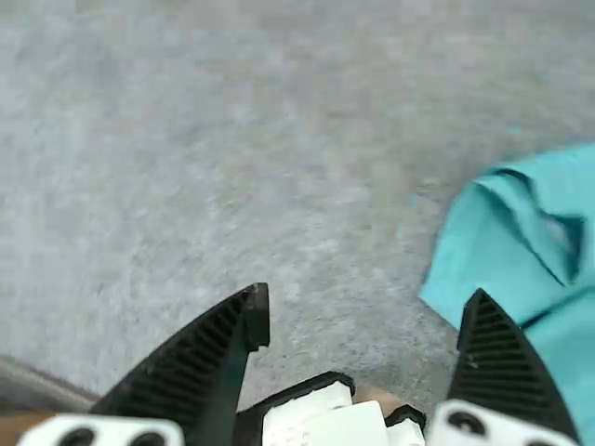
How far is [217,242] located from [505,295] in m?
0.16

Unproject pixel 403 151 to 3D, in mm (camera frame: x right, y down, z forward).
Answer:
(58, -34, 212)

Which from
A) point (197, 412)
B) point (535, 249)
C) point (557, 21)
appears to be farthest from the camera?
point (535, 249)

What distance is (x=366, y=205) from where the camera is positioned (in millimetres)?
223

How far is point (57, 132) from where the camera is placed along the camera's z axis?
0.21 meters

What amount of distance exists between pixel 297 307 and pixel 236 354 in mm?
146

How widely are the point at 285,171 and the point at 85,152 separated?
102 millimetres

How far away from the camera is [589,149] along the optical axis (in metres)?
0.20

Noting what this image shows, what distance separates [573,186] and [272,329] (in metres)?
0.18

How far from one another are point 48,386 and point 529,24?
0.34 metres

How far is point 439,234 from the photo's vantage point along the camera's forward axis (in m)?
0.23

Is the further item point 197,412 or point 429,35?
point 429,35

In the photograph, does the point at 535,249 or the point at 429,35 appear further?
the point at 535,249

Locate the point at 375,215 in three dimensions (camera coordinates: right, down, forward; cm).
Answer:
(4.6, -0.2, 22.5)

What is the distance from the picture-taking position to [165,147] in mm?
213

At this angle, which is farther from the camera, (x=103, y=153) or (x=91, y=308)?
(x=91, y=308)

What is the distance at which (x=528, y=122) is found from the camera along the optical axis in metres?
0.21

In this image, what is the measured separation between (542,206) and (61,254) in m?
0.26

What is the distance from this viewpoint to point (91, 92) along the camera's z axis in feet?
0.67

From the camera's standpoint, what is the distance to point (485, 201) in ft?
0.71

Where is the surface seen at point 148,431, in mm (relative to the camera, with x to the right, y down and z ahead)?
(-24, 36, 72)

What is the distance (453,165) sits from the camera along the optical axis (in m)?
0.21

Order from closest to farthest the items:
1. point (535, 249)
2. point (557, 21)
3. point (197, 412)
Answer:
point (197, 412), point (557, 21), point (535, 249)
